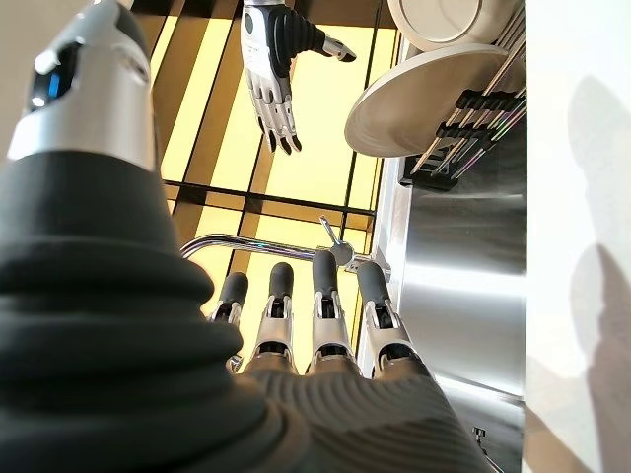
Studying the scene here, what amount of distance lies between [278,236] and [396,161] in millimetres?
284

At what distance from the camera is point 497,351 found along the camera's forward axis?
406 millimetres

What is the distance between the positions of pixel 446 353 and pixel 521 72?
0.336 m

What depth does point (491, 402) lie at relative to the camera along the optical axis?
1.282 ft

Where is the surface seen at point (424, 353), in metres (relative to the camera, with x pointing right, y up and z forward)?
(0.175, -0.178, 0.420)

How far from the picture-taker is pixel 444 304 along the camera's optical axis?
43.3 cm

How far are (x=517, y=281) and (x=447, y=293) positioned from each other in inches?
3.55

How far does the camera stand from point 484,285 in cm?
43.1

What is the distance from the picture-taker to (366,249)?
0.613 meters

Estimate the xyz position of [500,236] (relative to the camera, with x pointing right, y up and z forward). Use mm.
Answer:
(291, -24, 443)

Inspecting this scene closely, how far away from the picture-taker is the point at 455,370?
0.408 meters

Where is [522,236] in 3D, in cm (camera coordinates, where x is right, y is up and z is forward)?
(31.7, -2.3, 43.8)

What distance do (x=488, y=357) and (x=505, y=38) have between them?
415mm

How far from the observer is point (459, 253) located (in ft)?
1.467

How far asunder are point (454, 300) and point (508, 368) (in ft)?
0.317

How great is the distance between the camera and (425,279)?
17.61 inches

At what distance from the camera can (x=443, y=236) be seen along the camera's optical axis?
458 mm
